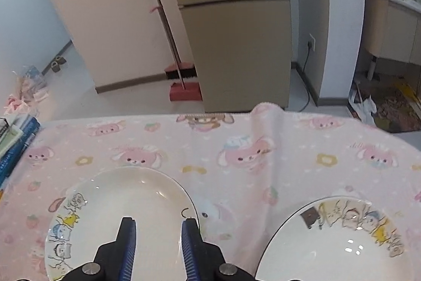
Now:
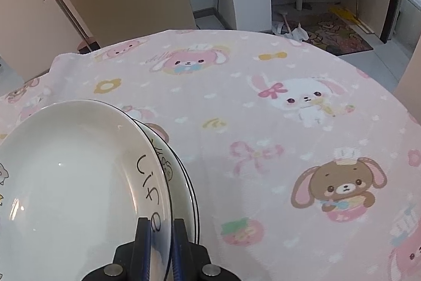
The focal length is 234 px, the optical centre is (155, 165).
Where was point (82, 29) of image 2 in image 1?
[177, 51]
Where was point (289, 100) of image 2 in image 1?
out of view
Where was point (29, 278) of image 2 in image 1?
out of view
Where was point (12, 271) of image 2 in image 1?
out of view
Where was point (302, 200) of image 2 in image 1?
out of view
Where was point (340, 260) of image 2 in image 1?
out of view
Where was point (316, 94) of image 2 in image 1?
out of view
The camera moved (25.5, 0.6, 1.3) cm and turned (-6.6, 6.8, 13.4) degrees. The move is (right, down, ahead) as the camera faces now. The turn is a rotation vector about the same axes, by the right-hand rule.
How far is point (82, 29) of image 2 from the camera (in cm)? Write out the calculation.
In image 1: (177, 51)
Lens distortion: too large to triangulate
Depth by eye ≈ 122.1 cm
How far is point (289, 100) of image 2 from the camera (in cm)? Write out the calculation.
In image 1: out of view, so can't triangulate
Depth by eye ≈ 18.6 cm
